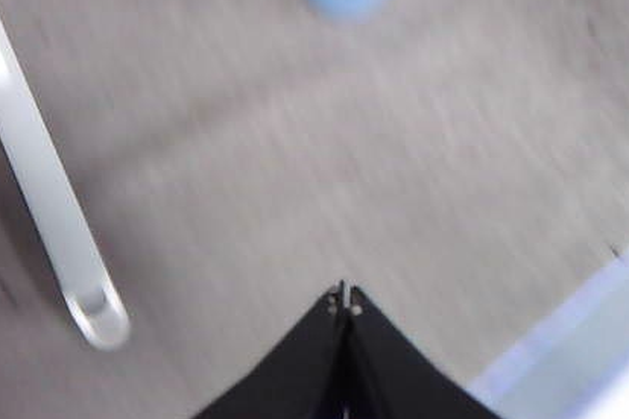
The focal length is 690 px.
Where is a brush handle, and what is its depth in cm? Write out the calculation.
Position in the image: (91, 298)
Edge pixels: (11, 165), (54, 147)
Apparent size = √((54 − 11)² + (165 − 147)²) = 47 px
Physical size ≈ 1.9 cm
Depth = focal length × physical size / apparent size = 690 × 1.9 / 47 = 27.9 cm
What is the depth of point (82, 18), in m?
0.345
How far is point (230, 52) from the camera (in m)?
0.368
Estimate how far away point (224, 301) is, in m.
0.310
